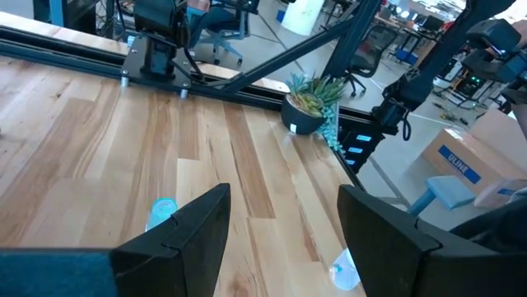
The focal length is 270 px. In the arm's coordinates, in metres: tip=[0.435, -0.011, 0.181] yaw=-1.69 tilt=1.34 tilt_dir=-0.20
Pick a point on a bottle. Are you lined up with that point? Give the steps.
Bottle: at (342, 271)
Spot straight below the gripper: below the image
Error right in the image ≈ 0.139 m
Error up in the image ≈ 0.094 m
Image right, in the arm's axes = (cos(yaw), sin(yaw)) = (cos(-1.69), sin(-1.69)) = (-0.119, -0.993)
Image up, in the arm's axes = (-sin(yaw), cos(yaw)) = (0.993, -0.119)
Move = error right × image right + error up × image up = 0.139 × (-0.119, -0.993) + 0.094 × (0.993, -0.119) = (0.077, -0.149) m
Goal = tip + move = (0.435, -0.011) + (0.077, -0.149) = (0.512, -0.160) m
Distance to move = √(0.077² + (-0.149)²) = 0.168 m
Lined up (within 0.02 m)? 0.168 ≥ 0.02, so no
